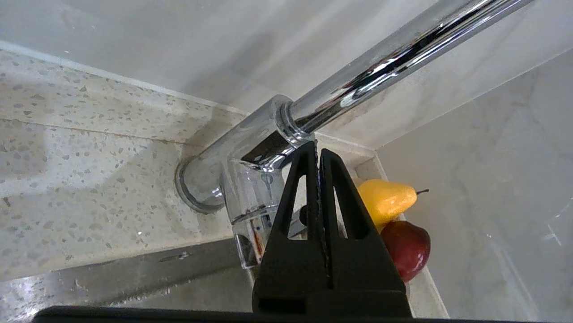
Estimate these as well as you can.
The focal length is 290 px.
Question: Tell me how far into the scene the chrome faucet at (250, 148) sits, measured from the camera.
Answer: 21.6 centimetres

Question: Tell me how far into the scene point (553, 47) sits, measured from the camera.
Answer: 38.3 centimetres

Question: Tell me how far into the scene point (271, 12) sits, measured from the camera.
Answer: 19.2 centimetres

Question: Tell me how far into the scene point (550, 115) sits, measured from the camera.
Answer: 41.4 centimetres

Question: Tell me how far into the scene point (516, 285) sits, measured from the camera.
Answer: 42.3 centimetres

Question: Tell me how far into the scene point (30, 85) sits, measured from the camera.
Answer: 15.9 centimetres

